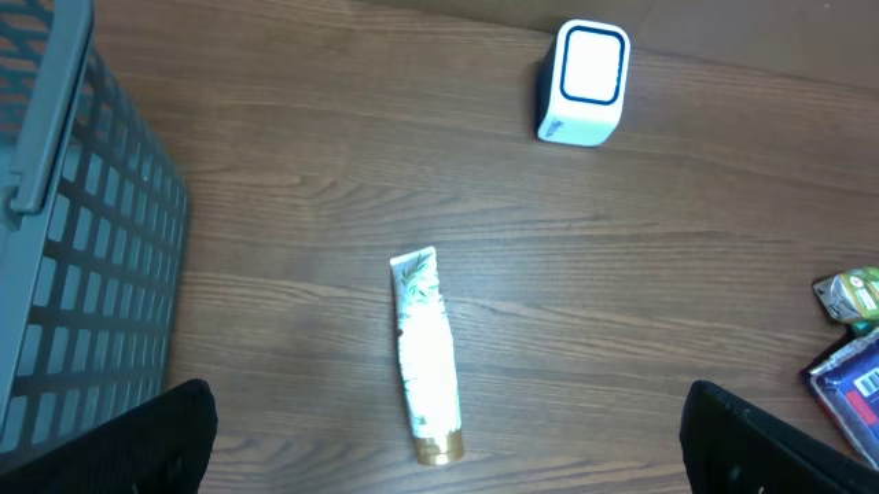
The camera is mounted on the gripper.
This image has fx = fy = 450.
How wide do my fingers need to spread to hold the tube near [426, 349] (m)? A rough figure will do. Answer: about 0.05m
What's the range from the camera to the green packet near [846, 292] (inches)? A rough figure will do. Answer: about 21in
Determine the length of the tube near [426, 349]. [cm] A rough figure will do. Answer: about 21cm
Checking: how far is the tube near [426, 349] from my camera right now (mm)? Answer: about 444mm
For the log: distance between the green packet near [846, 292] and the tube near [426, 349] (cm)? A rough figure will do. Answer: about 51cm
